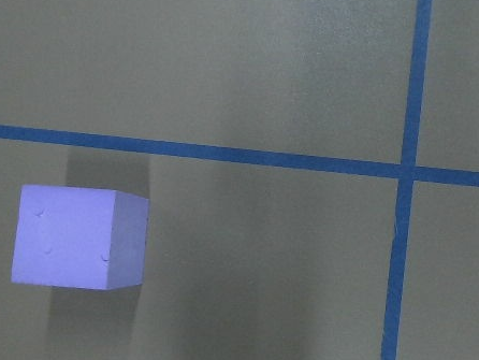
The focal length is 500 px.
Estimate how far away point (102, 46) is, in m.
0.379
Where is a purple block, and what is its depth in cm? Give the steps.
Pixel: (80, 239)
Edge pixels: (17, 232), (146, 243)
Apparent span = √((146 - 17)² + (243 - 232)²) = 129 px
Actual span ≈ 8.3 cm
Distance from the camera = focal length · actual span / apparent span = 500 · 8.3 / 129 = 32.2 cm
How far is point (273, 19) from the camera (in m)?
0.366
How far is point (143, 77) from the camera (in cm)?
37.3
